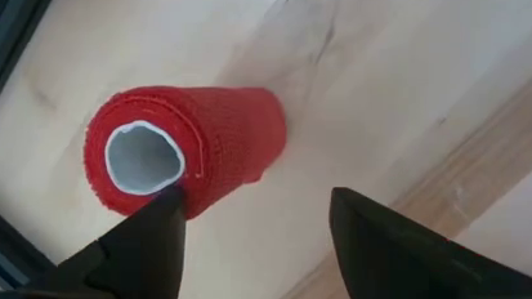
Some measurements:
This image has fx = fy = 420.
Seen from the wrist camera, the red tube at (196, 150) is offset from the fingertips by 1.8 cm to the left.
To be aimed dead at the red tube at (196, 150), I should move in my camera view up.
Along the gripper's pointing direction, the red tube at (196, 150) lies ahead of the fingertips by 1.0 cm.
